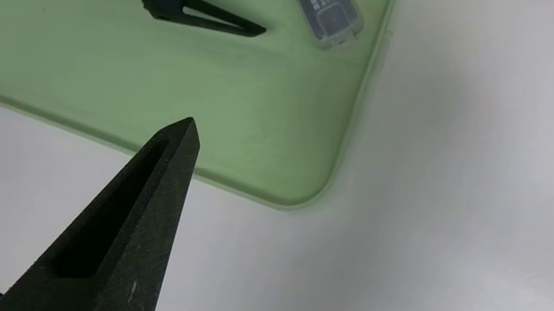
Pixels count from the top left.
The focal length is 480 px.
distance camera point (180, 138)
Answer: 0.109 m
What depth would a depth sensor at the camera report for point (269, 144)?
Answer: 0.343 m
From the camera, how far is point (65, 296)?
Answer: 0.072 m
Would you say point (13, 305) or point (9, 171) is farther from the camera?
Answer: Point (9, 171)
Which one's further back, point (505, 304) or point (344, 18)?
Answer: Point (344, 18)
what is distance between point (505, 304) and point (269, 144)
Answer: 0.188 m
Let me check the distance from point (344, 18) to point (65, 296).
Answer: 0.282 m
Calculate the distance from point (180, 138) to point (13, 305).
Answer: 0.047 m
